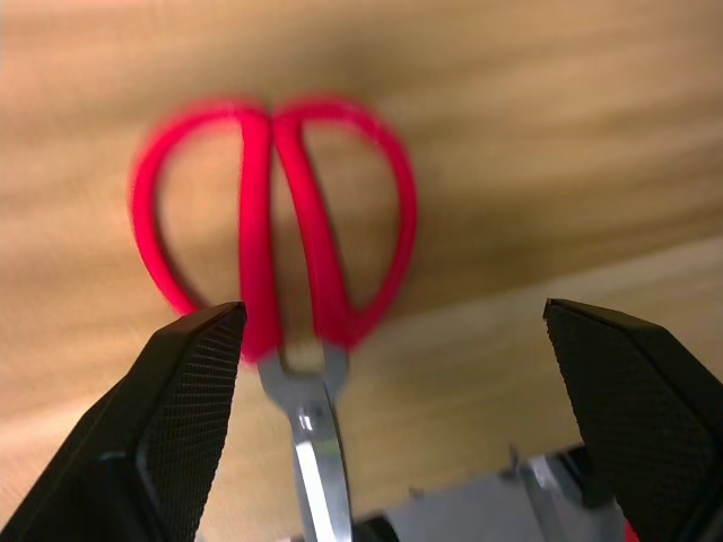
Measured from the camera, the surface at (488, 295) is six inches away.
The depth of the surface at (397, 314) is six inches.
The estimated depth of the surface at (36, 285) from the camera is five inches.
